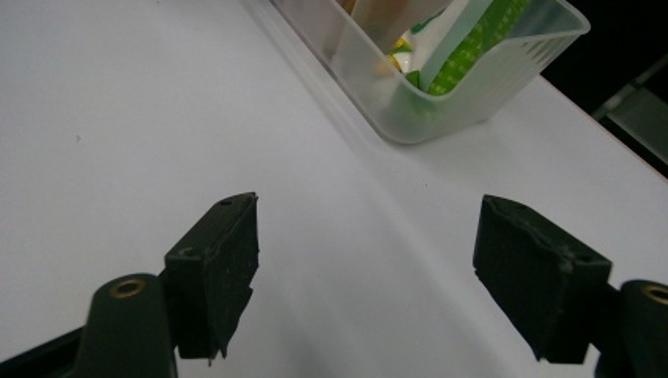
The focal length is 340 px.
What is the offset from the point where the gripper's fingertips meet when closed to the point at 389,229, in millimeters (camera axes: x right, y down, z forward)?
(24, 17, 87)

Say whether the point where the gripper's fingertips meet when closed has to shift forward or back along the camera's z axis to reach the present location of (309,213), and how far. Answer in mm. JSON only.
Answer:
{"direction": "forward", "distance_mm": 78}

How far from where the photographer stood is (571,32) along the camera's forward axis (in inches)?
8.24

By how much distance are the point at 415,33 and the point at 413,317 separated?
6.27 inches

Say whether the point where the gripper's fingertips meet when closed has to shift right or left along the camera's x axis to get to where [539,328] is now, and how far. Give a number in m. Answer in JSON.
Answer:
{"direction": "right", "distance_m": 0.036}

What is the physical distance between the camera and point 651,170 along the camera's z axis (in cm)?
33.1

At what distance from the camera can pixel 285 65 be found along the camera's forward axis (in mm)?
258

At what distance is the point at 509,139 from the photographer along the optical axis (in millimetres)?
288

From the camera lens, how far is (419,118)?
0.705 ft

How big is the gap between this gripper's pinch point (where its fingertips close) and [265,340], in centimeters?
7.9

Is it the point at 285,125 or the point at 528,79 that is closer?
the point at 285,125

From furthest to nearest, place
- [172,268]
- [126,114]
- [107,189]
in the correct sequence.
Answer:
[126,114] → [107,189] → [172,268]

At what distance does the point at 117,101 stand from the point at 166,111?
0.027 meters

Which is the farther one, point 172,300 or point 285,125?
point 285,125

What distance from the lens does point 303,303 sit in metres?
0.162

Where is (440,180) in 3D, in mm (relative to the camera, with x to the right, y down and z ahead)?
(73, -6, 235)

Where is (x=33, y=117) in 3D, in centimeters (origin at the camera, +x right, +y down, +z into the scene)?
(-15.7, -3.8, 17.8)

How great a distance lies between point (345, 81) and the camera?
0.810ft

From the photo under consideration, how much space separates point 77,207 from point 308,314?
4.66 inches

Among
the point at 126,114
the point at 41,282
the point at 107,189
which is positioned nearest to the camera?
the point at 41,282

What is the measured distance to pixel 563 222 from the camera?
0.813 ft

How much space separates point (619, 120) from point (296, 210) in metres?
1.636

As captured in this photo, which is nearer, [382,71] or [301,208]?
[301,208]

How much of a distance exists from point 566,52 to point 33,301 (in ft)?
4.984

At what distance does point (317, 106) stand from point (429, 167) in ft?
0.293

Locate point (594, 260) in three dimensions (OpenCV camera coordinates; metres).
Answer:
(0.050, 0.014, 0.065)

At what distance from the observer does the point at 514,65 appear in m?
0.211
